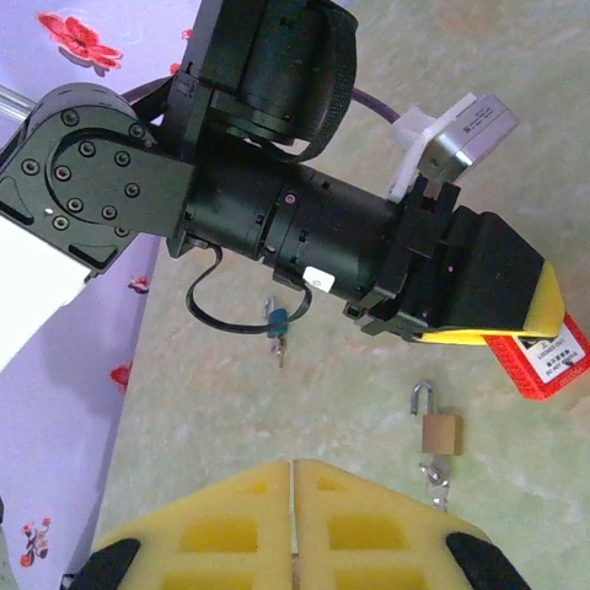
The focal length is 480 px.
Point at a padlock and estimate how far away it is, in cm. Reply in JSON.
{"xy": [443, 429], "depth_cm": 30.0}
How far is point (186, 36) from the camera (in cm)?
66.5
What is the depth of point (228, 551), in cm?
6.9
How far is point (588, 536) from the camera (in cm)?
23.0
